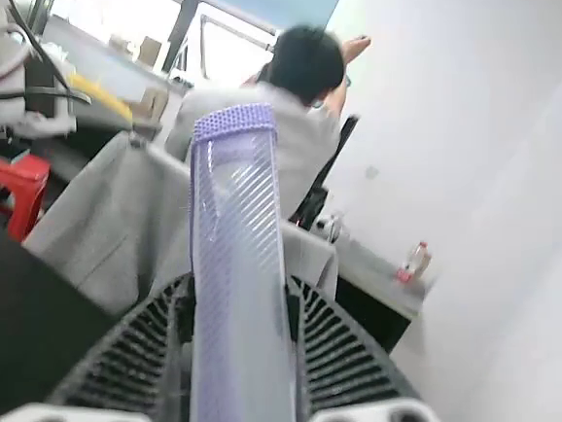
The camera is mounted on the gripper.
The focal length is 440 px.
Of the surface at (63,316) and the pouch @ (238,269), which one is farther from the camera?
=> The surface at (63,316).
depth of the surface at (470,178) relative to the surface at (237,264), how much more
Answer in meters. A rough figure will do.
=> 1.9 m.
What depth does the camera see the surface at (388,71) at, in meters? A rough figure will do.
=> 2.1 m.
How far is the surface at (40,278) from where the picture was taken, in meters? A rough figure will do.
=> 0.7 m.
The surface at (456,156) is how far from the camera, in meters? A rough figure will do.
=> 2.0 m.
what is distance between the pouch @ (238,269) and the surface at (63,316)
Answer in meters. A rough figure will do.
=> 0.6 m.
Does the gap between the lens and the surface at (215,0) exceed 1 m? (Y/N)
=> Y.
